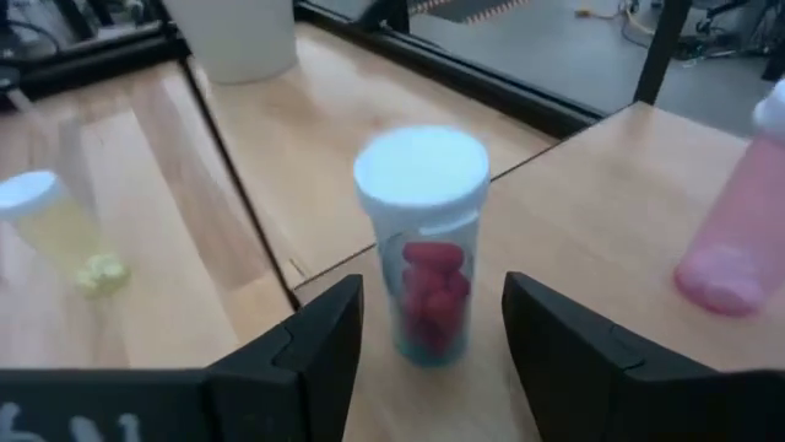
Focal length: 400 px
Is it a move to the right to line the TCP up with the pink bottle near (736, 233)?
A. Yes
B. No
A
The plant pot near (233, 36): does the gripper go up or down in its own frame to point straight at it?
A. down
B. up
B
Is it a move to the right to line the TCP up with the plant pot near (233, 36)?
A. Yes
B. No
B
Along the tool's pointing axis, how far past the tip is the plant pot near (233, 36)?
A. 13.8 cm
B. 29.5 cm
B
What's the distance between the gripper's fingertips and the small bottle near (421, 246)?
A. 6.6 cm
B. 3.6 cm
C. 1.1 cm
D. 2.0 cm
B
